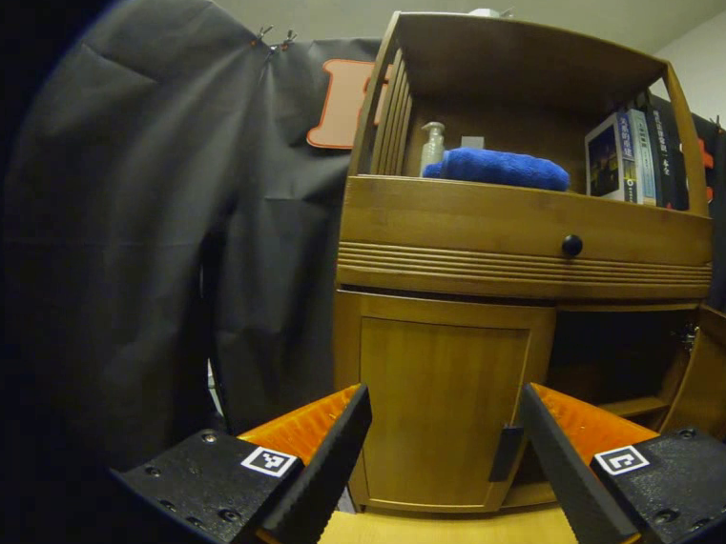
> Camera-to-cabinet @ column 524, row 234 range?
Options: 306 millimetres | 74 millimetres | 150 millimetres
306 millimetres
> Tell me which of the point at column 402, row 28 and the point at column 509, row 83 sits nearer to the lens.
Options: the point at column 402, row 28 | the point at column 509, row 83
the point at column 402, row 28
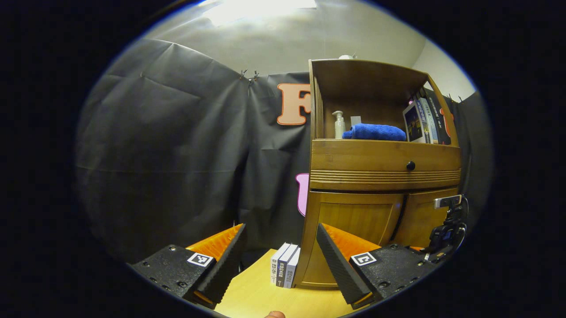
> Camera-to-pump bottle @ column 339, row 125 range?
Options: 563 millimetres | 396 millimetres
563 millimetres
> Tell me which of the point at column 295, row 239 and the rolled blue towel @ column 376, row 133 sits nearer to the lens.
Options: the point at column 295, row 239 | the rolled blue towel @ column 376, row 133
the rolled blue towel @ column 376, row 133
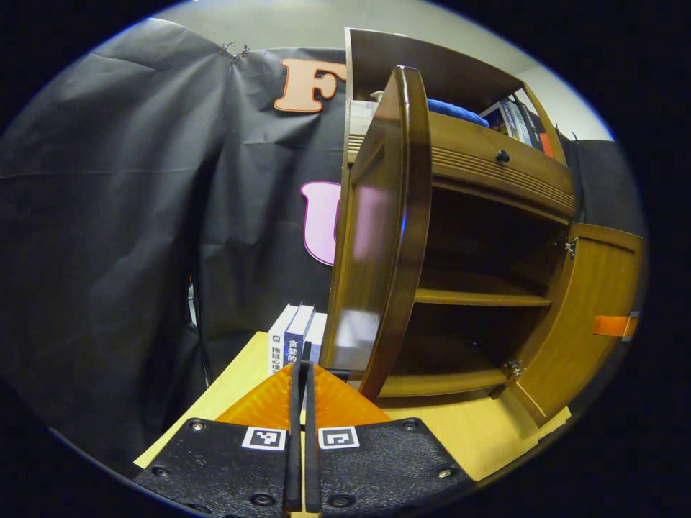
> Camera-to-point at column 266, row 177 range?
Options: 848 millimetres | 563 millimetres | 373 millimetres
373 millimetres
